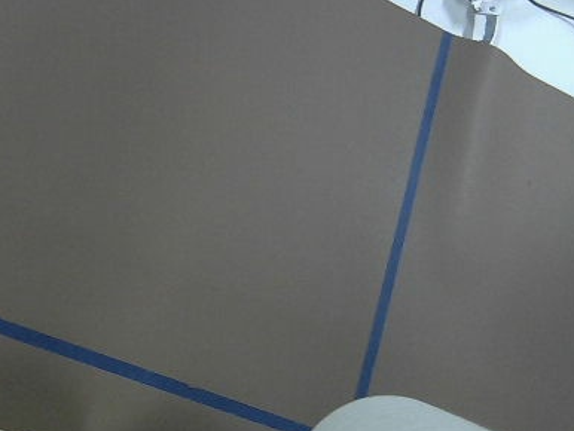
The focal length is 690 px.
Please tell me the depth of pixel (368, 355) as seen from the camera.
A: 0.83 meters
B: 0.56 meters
B
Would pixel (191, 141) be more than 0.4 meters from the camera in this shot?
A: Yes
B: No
A
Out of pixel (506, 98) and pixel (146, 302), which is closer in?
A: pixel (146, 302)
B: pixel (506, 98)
A
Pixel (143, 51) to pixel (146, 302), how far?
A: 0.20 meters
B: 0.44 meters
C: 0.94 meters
A
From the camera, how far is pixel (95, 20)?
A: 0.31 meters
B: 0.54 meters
B
